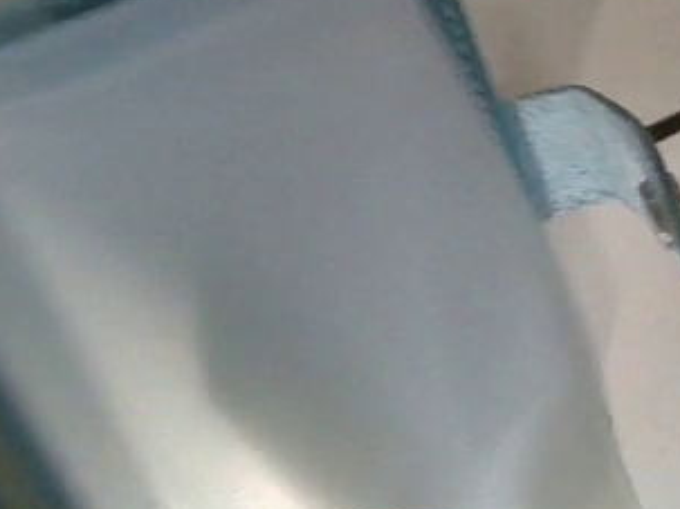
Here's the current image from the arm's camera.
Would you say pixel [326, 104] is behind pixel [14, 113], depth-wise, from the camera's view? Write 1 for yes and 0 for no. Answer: 1
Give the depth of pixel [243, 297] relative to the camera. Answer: Depth: 0.111 meters.
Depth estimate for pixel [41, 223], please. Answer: I'd estimate 0.098 meters.
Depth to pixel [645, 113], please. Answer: Looks like 0.166 meters.
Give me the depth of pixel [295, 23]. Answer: 0.115 meters or so.
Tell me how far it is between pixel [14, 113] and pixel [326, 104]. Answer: Best guess: 0.040 meters.
